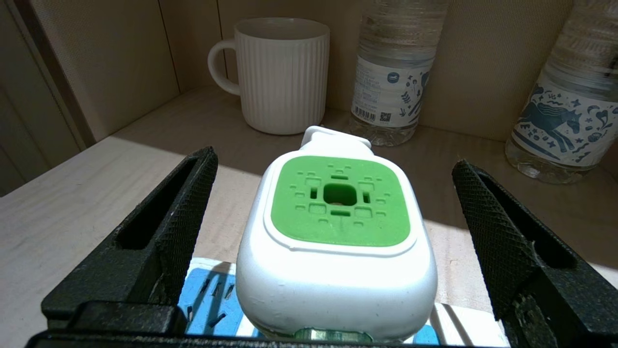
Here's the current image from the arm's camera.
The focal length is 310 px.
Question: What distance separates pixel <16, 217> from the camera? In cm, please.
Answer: Pixel <16, 217> sits about 22 cm away.

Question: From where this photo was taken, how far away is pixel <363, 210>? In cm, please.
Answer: 8 cm.

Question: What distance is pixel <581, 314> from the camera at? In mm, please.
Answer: That's 63 mm.

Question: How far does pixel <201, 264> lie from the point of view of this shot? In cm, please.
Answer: Its depth is about 16 cm.

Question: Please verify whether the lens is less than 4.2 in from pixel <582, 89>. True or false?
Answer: False

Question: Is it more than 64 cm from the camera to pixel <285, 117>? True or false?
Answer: False

